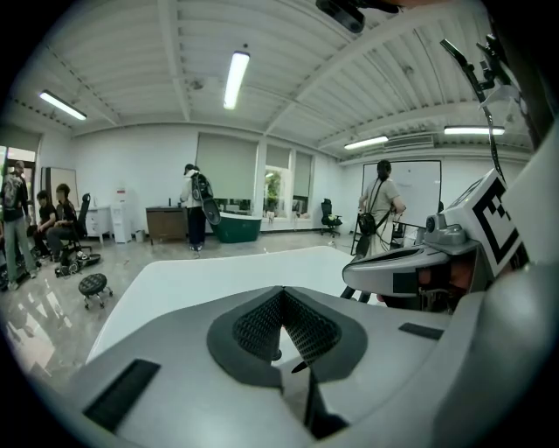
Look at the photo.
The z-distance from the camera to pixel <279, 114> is 2.26 m.
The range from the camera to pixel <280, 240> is 3.24 m.
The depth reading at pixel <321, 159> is 4.10 m.
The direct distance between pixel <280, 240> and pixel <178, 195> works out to 2.66 m.
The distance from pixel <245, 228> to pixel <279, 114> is 2.51 m.
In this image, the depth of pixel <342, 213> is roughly 4.78 m.
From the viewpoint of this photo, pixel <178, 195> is 2.57 m away.
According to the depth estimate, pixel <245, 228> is 2.79 m from the camera.
